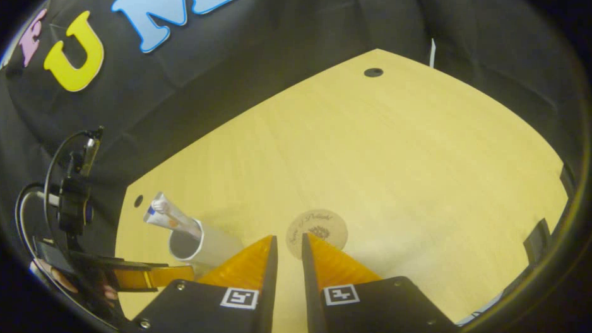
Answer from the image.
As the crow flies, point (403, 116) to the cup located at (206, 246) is 43 cm.
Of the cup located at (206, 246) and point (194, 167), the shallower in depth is the cup located at (206, 246).
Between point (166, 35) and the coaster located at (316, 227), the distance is 65 cm.
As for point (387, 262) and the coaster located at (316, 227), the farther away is the coaster located at (316, 227).
